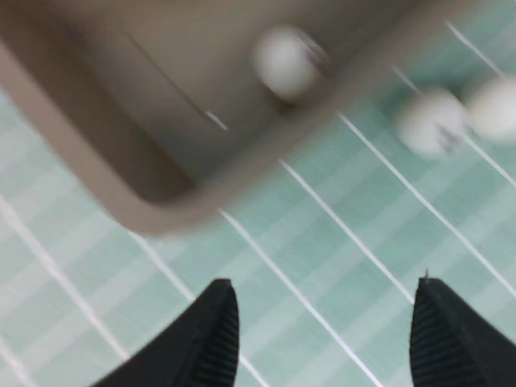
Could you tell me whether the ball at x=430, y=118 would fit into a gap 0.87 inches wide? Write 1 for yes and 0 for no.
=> 0
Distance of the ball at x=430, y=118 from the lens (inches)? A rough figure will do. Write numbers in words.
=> Twelve inches
